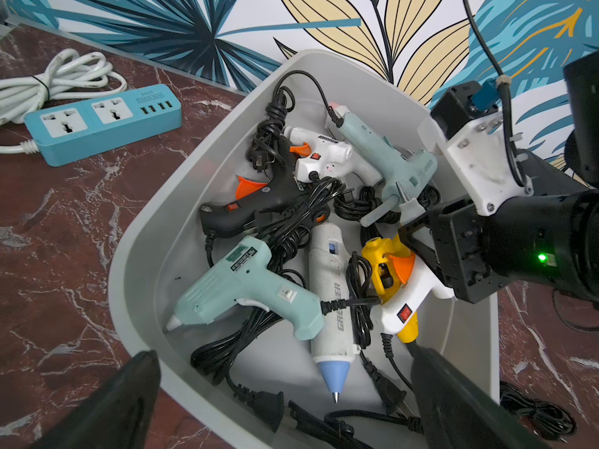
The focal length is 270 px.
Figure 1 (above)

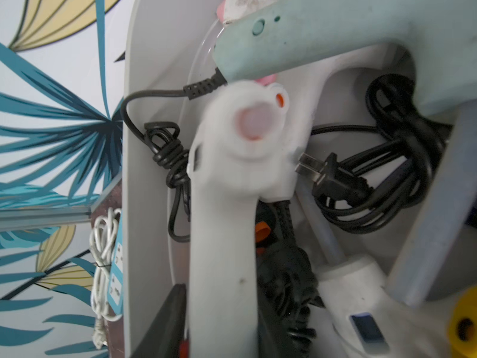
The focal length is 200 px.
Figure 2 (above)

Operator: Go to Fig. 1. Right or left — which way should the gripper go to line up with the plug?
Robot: left
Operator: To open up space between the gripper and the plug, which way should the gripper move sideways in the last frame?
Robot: left
